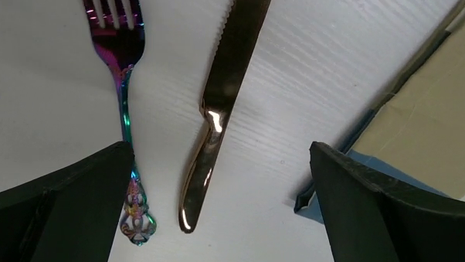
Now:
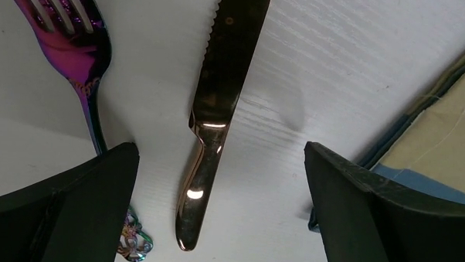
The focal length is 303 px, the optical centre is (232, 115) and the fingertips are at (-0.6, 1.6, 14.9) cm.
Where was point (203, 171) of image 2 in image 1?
[207, 152]
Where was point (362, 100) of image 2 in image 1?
[336, 96]
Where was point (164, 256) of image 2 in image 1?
[164, 241]
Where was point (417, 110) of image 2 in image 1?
[379, 105]
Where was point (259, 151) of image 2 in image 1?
[254, 136]
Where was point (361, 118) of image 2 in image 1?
[336, 111]
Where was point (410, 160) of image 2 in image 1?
[376, 148]
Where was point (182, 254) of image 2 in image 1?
[181, 239]
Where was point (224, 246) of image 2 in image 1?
[219, 232]
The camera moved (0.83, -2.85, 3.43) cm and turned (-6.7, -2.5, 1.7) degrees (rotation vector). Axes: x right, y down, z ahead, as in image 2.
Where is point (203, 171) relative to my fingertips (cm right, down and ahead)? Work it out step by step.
Same point in image 1: (207, 152)
Lens distortion: small
Without the rotation = (207, 152) rotated by (6.7, 2.5, -1.7) degrees = (221, 117)
Shift in y = 117 - 171 = -54 px
Pixels from centre = 117 - 115 = 2 px
Depth = (focal length · move down - pixels from centre · move ahead) / shift = (303 · (-2.85) - 2 · 3.43) / (-54) = (-863.55 - 6.86) / (-54) = -870.41 / (-54) = 16.1 cm
Right of the camera = (x - centre x) · depth / focal length = (203 - 232) · 16.1 / 303 = -1.5 cm
Down from the camera = (y - centre y) · depth / focal length = (171 - 115) · 16.1 / 303 = 3.0 cm
Offset = (right, down, depth) - fingertips = (-1.5, 3.0, 16.1) - (-0.6, 1.6, 14.9) = (-0.9, 1.4, 1.2) cm
Would the fingertips close on that exact spot? maybe
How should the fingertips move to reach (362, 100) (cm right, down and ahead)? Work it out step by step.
Same point in image 1: (336, 96)
Lens distortion: small
Without the rotation = (336, 96) rotated by (6.7, 2.5, -1.7) degrees = (352, 56)
Shift in y = 56 - 100 = -44 px
Pixels from centre = 56 - 115 = -59 px
Depth = (focal length · move down - pixels from centre · move ahead) / shift = (303 · (-2.85) - (-59) · 3.43) / (-44) = (-863.55 - (-202.37)) / (-44) = -661.18 / (-44) = 15.0 cm
Right of the camera = (x - centre x) · depth / focal length = (362 - 232) · 15.0 / 303 = 6.4 cm
Down from the camera = (y - centre y) · depth / focal length = (100 - 115) · 15.0 / 303 = -0.7 cm
Offset = (right, down, depth) - fingertips = (6.4, -0.7, 15.0) - (-0.6, 1.6, 14.9) = (7.0, -2.3, 0.1) cm
Would the fingertips close on that exact spot? no
